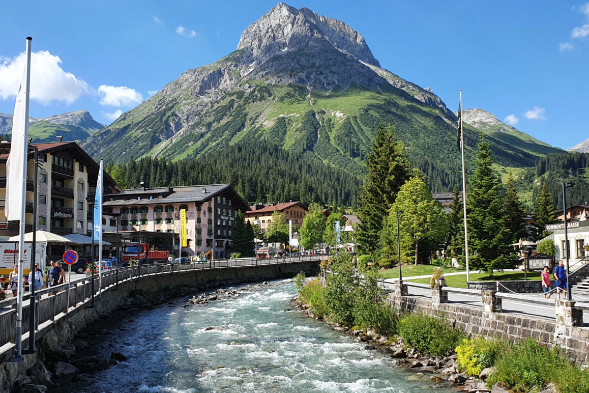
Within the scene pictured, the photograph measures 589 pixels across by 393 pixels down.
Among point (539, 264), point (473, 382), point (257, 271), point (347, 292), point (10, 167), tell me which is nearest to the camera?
point (10, 167)

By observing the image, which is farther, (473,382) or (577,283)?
(577,283)

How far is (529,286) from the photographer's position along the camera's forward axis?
3087 centimetres

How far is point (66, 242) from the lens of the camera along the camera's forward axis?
34957 millimetres

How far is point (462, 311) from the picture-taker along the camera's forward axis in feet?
66.4

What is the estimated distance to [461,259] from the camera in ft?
151

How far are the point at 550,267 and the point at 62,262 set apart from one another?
48.5 meters

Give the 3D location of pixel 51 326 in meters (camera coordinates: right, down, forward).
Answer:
(-9.30, 4.98, 17.71)

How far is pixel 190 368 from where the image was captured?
64.2ft

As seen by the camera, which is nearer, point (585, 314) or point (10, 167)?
point (10, 167)

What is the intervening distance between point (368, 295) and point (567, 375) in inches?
544

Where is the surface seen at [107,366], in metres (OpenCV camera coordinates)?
(-7.98, 7.25, 19.69)

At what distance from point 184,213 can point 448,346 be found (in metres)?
54.5

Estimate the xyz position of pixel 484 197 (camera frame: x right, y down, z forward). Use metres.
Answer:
(15.94, 0.11, 38.47)

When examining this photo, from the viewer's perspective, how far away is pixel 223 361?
68.1 feet

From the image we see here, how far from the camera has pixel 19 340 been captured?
13.3 metres

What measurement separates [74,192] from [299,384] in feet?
188

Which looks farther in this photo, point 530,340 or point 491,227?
point 491,227

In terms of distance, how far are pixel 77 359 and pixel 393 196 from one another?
43.7 m

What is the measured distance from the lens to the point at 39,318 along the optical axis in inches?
665

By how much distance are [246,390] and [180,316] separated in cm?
1931

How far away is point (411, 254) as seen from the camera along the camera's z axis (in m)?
53.1

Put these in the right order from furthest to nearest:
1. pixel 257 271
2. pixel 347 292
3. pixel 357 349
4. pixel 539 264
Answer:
pixel 257 271, pixel 539 264, pixel 347 292, pixel 357 349
